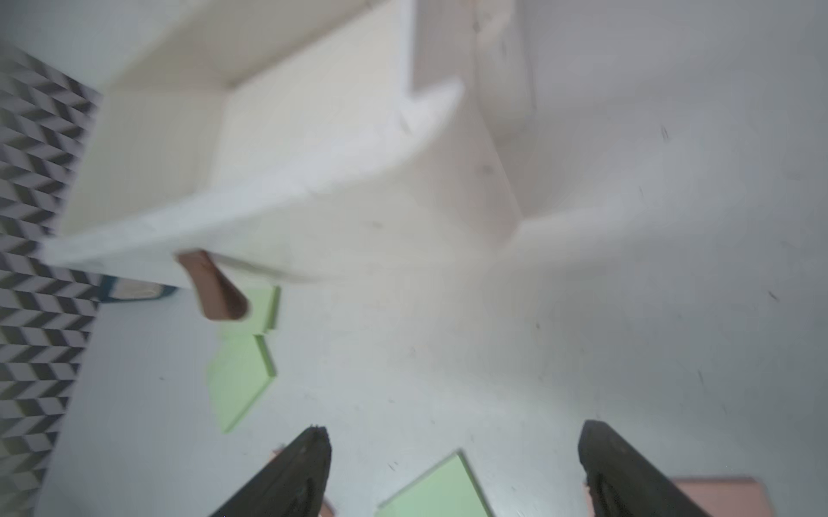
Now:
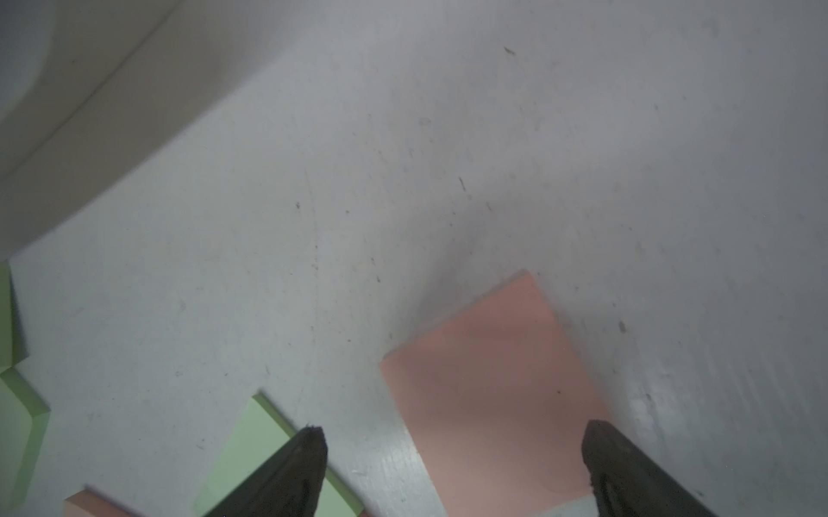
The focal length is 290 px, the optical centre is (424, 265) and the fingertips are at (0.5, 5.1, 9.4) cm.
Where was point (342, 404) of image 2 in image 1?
[537, 501]
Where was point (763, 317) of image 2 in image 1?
out of view
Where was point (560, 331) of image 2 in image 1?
out of view
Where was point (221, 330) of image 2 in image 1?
[439, 386]
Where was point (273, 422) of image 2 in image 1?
[469, 481]
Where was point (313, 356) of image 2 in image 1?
[518, 447]
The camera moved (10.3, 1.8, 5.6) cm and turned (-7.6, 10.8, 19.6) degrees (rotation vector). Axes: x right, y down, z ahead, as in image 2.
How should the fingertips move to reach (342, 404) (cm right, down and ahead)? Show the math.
Match in image 1: (537, 501)
Lens distortion: small
With the camera's turn undone = (537, 501) rotated by (7.6, -10.8, -19.6) degrees = (527, 396)
Parallax in x = 527 - 342 = 185 px
Pixels from centre = 527 - 424 = 103 px
Depth = (focal length × move right - pixels from centre × move ahead) / parallax = (290 × 10.3 - 103 × 5.6) / 185 = (2987 - 576.8) / 185 = 2410.2 / 185 = 13.0 cm
Right of the camera ≈ -3.7 cm
Down from the camera ≈ 5.8 cm
From the fingertips = (right, down, depth) - fingertips = (-3.7, 5.8, 13.0) - (0.5, 5.1, 9.4) = (-4.2, 0.7, 3.6) cm
Between the fingers? no
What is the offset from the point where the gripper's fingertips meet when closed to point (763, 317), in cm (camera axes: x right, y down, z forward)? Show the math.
Match in image 1: out of view, so can't triangulate
Depth ≈ 9.5 cm
Right of the camera = (x - centre x) × depth / focal length = (763 - 424) × 9.5 / 290 = 11.1 cm
Down from the camera = (y - centre y) × depth / focal length = (317 - 265) × 9.5 / 290 = 1.7 cm
From the fingertips = (right, down, depth) - fingertips = (11.1, 1.7, 9.5) - (0.5, 5.1, 9.4) = (10.6, -3.4, 0.1) cm
Between the fingers? no
